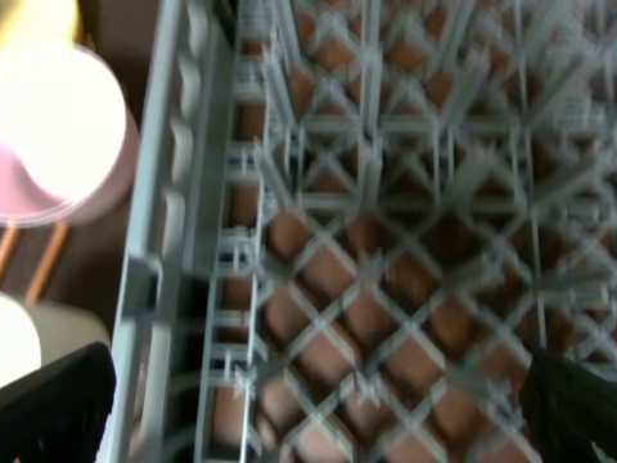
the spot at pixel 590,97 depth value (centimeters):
27.5
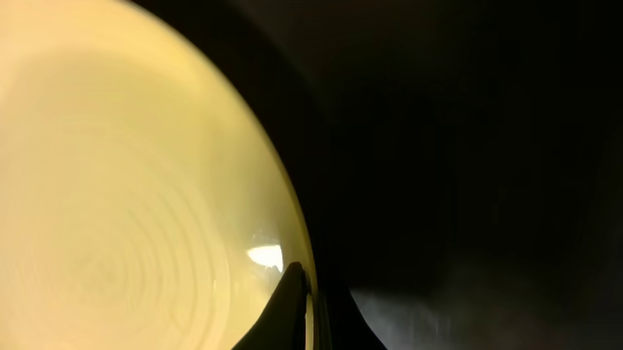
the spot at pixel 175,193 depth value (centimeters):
11.0
